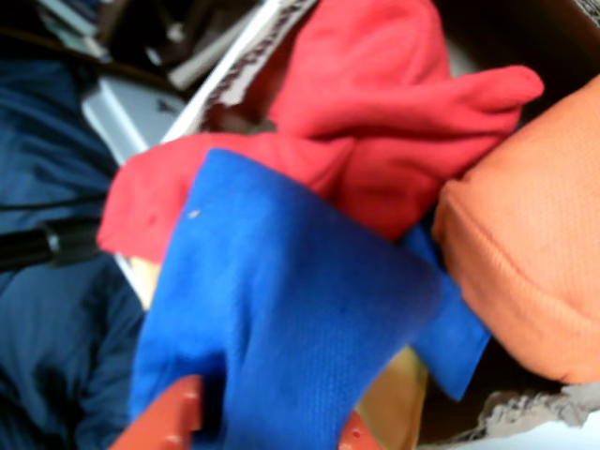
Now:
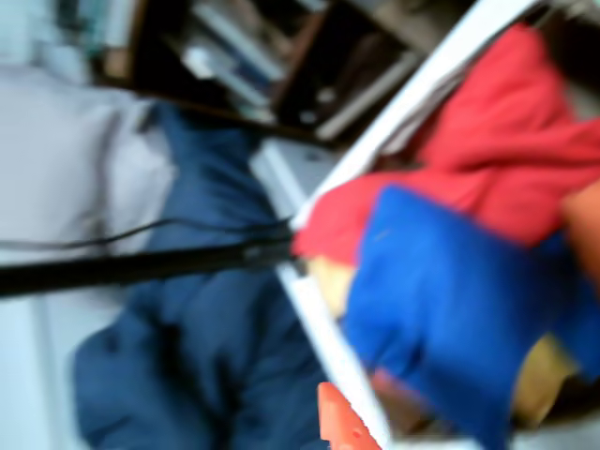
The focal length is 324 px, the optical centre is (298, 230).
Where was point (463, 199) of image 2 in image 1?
[320, 176]
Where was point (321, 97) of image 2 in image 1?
[171, 35]
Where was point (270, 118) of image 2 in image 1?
[99, 52]
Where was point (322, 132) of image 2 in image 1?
[174, 78]
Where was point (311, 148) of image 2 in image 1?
[163, 96]
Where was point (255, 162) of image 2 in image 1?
[90, 108]
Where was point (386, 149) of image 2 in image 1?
[223, 98]
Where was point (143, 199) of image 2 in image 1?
out of view
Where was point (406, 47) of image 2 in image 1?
out of view
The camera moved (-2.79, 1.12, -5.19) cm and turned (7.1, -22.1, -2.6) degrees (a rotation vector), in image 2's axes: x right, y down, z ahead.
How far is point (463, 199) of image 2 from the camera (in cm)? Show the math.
In image 1: (320, 176)
Lens distortion: small
With the camera's turn undone = (320, 176) rotated by (-7.1, 22.1, 2.6) degrees = (457, 218)
Disparity in y = 218 - 199 = 19 px
Pixels from centre = 218 - 230 = -12 px
Depth = (focal length * move down - pixels from centre * move ahead) / disparity = (324 * 1.12 - (-12) * (-5.19)) / 19 = (362.88 - 62.28) / 19 = 300.6 / 19 = 15.8 cm
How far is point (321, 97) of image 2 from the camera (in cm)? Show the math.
In image 1: (171, 35)
Lens distortion: small
With the camera's turn undone = (171, 35) rotated by (-7.1, 22.1, 2.6) degrees = (312, 94)
Disparity in x = 312 - 321 = -9 px, too small to triangulate
Depth by eye ~ 91.0 cm
